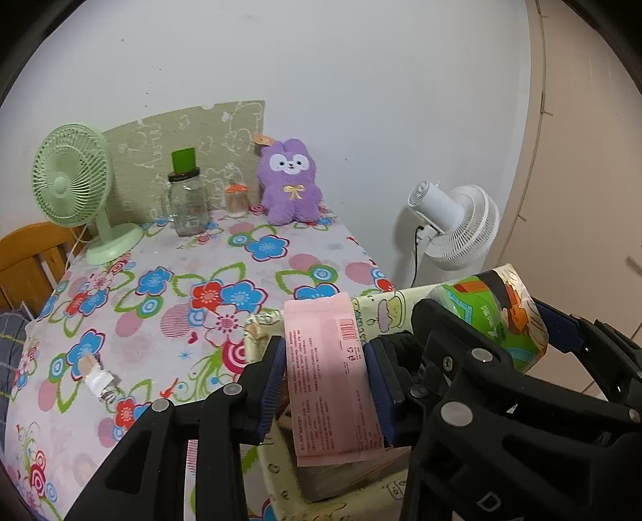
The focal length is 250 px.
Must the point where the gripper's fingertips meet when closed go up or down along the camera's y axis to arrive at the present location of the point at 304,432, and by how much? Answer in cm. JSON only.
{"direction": "down", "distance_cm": 3.3}

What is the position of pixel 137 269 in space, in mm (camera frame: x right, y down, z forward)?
(-358, -22, 376)

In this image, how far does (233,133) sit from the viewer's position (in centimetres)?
49.6

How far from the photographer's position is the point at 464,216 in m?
0.611

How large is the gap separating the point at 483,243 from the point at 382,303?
523mm

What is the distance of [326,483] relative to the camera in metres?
0.135

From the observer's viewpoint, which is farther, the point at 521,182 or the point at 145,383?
the point at 521,182

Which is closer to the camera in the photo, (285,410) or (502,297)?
(502,297)

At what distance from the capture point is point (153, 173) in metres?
0.476

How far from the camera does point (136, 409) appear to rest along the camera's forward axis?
0.185m

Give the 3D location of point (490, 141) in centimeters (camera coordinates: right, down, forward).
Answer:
(65.7, -55.0, 69.6)

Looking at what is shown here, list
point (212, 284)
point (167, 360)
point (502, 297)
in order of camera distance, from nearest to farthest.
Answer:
point (502, 297)
point (167, 360)
point (212, 284)

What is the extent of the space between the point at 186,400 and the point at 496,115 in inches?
47.26

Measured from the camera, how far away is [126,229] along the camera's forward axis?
45.9 cm

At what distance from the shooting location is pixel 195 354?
0.258m

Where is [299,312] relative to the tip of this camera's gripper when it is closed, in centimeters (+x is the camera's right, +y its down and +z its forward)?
(-1.3, -1.7, 0.5)

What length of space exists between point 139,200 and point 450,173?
1.000 meters

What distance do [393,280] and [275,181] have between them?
26.17 inches

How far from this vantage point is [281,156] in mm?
508

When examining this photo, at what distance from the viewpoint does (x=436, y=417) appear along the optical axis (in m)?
0.047

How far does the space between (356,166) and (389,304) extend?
55.4 centimetres

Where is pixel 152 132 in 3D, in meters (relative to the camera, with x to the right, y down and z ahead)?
(-0.417, -0.359, 0.411)

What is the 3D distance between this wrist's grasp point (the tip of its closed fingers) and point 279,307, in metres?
0.209

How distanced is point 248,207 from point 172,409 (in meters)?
0.601

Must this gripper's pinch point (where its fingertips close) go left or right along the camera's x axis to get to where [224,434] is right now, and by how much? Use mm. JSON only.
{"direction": "left", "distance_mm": 28}

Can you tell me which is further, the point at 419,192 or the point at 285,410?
the point at 419,192

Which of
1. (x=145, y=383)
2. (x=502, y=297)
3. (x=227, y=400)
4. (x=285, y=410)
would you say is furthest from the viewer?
(x=145, y=383)
